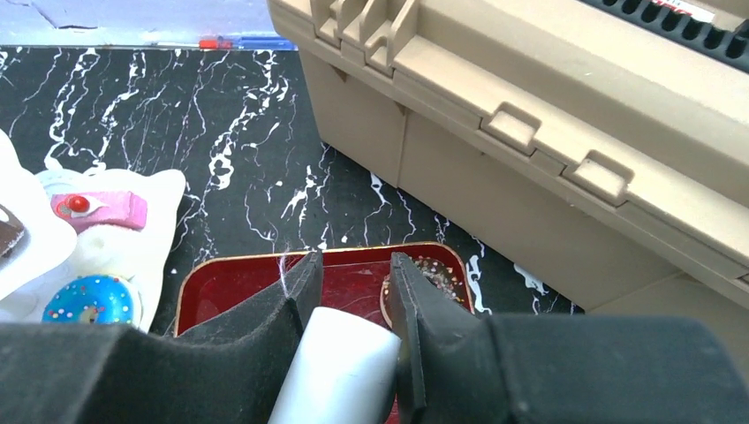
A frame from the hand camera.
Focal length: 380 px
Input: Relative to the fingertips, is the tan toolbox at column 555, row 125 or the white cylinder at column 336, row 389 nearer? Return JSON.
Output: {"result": "white cylinder"}
